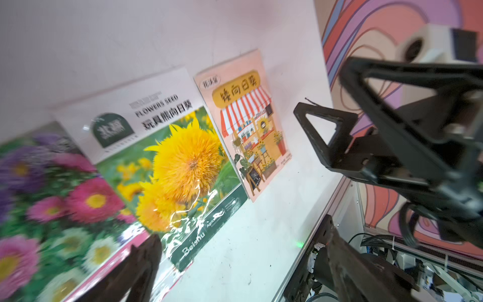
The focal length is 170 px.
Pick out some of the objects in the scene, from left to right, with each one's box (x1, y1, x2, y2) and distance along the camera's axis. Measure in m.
colorful flower seed packet: [54, 68, 248, 271], 0.161 m
yellow flower seed packet: [195, 50, 292, 201], 0.221 m

